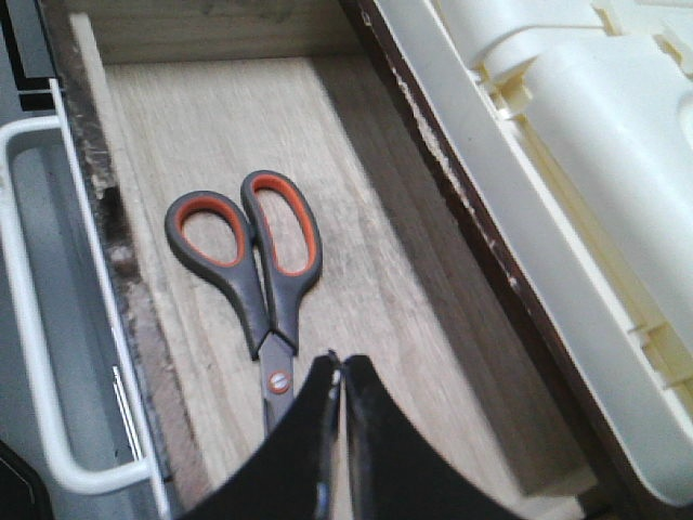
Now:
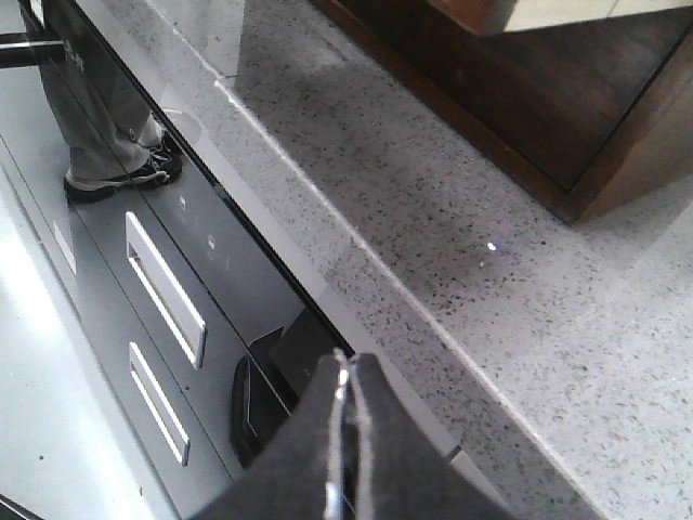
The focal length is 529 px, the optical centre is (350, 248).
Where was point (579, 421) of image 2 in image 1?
out of view
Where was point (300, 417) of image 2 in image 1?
on the gripper
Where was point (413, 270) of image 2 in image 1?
out of view
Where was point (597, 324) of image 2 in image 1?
out of view
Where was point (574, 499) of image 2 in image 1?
out of view
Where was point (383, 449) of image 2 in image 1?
on the gripper
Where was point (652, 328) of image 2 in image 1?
out of view
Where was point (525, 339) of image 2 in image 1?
out of view
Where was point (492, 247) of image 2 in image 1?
out of view
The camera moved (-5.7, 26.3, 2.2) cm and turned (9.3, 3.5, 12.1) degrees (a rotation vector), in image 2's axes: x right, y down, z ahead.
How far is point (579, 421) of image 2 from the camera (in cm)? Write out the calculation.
Same point in image 1: out of view, so can't triangulate
Depth by eye ≈ 19.9 cm
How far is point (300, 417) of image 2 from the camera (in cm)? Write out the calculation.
Same point in image 1: it moves with the camera, so can't triangulate
Depth by eye ≈ 8.6 cm
